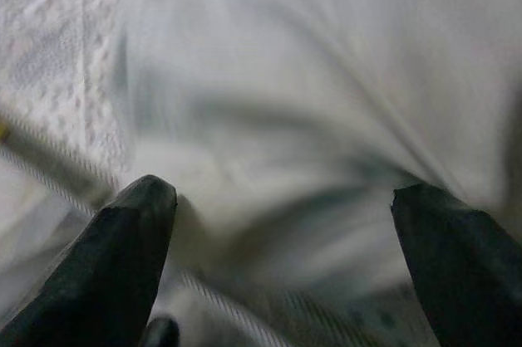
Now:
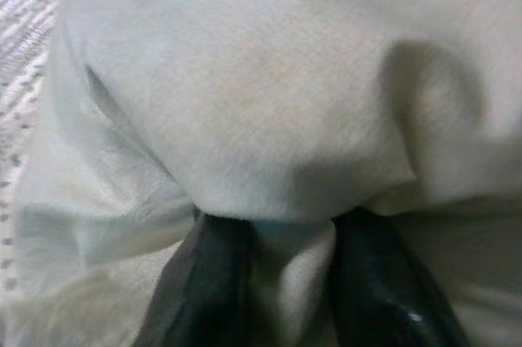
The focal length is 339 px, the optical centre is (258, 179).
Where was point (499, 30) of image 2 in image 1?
out of view
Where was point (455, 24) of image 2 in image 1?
out of view
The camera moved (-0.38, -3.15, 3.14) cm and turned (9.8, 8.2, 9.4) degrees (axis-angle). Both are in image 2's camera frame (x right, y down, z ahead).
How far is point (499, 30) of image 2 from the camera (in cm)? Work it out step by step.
Same point in image 1: out of view, so can't triangulate
Depth by eye: about 6.2 cm
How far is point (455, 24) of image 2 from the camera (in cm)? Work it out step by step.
Same point in image 1: out of view, so can't triangulate
Depth by eye: about 6.3 cm
